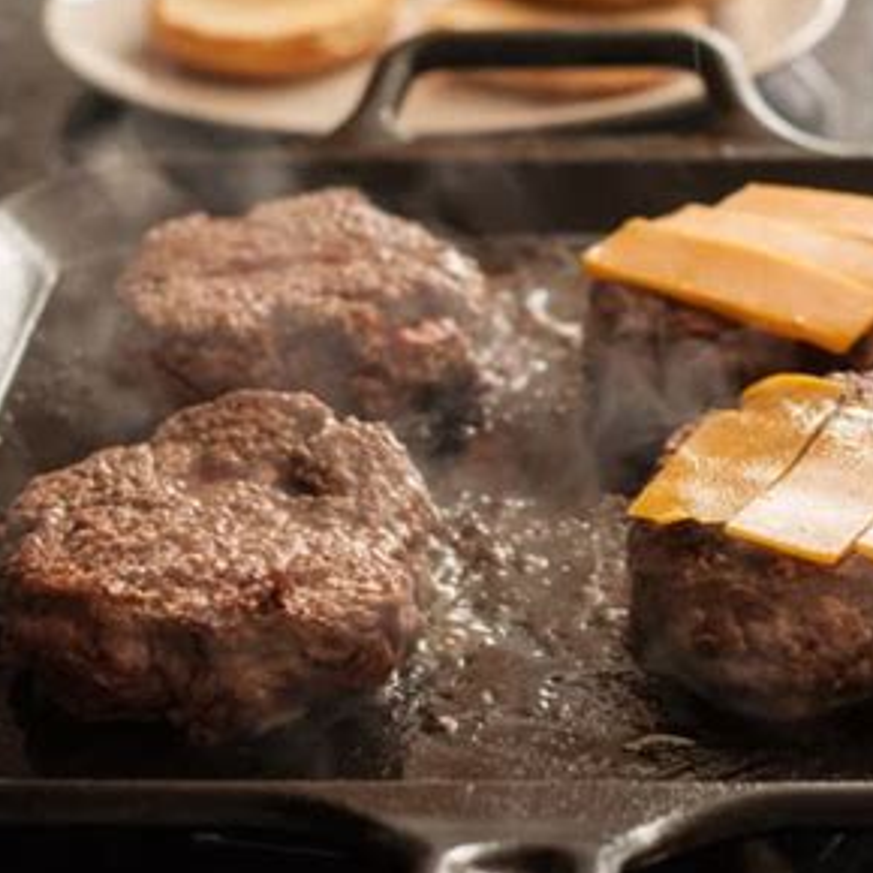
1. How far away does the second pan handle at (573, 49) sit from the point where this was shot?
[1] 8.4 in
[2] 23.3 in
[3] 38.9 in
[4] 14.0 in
3
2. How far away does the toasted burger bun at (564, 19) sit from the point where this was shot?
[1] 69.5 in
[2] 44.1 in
2
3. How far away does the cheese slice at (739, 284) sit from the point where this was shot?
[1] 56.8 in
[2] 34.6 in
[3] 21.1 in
2
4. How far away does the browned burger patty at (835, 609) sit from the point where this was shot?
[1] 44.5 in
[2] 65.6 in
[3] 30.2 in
3
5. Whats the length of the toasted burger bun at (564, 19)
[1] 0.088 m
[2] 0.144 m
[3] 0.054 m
1
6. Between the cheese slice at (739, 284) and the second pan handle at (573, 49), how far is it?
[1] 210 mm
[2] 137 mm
2
